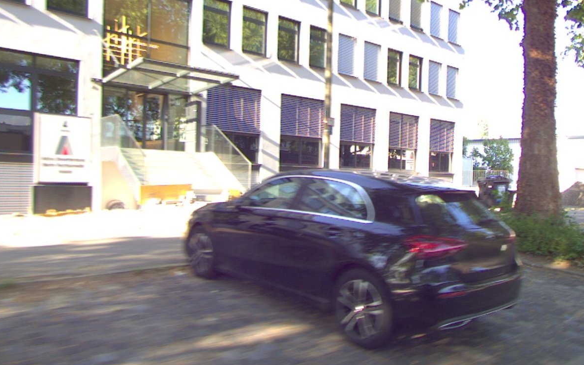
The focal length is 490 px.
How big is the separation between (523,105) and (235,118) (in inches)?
524

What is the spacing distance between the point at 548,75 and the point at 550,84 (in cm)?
17

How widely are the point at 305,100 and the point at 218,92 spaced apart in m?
4.46

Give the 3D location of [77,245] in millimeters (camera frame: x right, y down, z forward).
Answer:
(-3144, 894, 7347)

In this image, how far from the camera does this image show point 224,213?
5.66 m

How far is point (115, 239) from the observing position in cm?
792

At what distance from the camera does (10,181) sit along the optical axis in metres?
15.3

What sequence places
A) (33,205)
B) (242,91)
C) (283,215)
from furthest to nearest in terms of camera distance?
(242,91) → (33,205) → (283,215)

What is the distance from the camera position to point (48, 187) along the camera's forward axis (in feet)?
39.5

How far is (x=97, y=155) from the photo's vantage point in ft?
55.0

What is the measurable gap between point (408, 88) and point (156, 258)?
2249 centimetres

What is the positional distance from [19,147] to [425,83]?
20.5m

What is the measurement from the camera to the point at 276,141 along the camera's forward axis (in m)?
21.3

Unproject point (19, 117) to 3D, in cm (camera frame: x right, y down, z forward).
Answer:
(-839, -191, 1553)

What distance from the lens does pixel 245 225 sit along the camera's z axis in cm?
535

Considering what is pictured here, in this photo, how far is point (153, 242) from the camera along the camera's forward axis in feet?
25.8

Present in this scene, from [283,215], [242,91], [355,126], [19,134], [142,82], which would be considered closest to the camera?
[283,215]

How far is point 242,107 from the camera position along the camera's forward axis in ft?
75.8

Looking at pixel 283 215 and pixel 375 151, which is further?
pixel 375 151

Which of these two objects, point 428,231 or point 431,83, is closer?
point 428,231

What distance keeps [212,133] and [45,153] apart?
6358 millimetres

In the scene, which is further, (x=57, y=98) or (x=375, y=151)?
(x=375, y=151)

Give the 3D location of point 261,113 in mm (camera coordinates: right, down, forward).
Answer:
(-1250, -2807, 20879)
